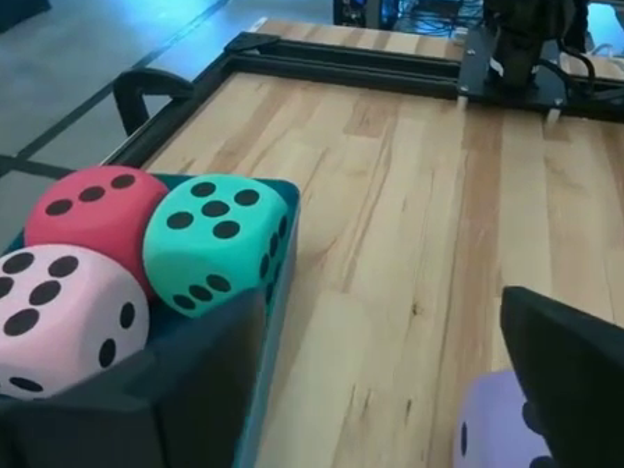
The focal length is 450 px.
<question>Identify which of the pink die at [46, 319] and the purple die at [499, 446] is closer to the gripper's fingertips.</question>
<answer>purple die</answer>
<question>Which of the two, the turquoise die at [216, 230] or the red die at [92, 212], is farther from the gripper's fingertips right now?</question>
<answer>red die</answer>
